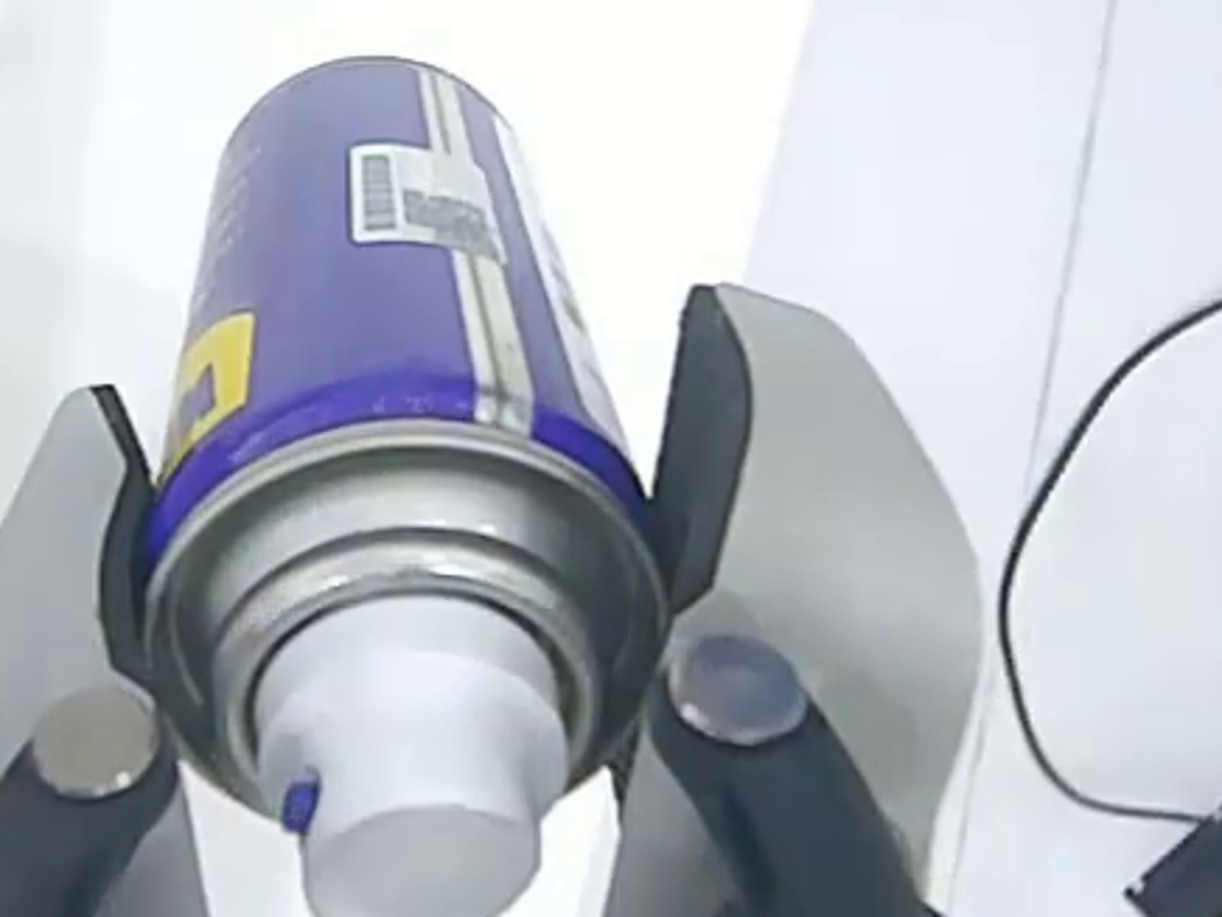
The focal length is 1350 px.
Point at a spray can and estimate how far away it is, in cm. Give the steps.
Pixel: (402, 570)
Edge pixels: (147, 591), (617, 424)
Span in the image = sqrt((617 - 147)^2 + (591 - 424)^2) = 499 px
True span ≈ 3.8 cm
Distance from the camera = focal length * true span / span in the image = 1350 * 3.8 / 499 = 10.3 cm
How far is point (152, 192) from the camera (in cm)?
31.8
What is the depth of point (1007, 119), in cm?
95.3
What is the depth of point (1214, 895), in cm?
107.4
